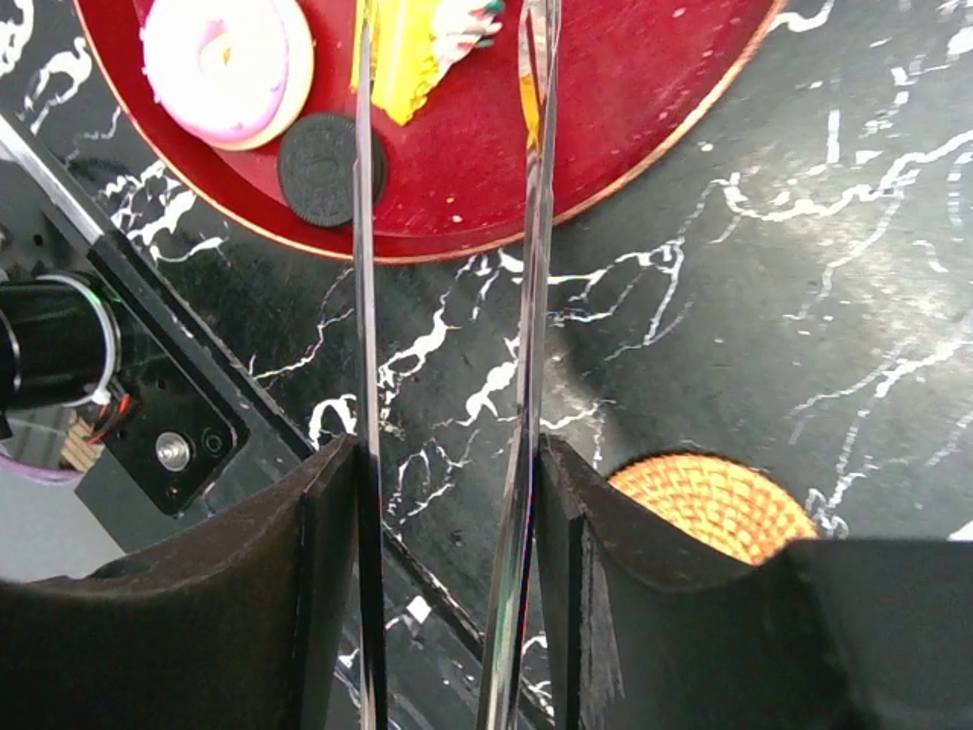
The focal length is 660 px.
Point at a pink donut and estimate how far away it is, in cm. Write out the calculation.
Location: (225, 46)
Edges: (146, 75), (312, 75)
Apparent size = 312 - 146 = 166 px
Physical size ≈ 6.7 cm
Distance = focal length · physical size / apparent size = 660 · 6.7 / 166 = 26.6 cm
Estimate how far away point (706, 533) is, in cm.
25.4
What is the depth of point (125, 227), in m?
0.320
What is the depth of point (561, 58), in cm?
24.2
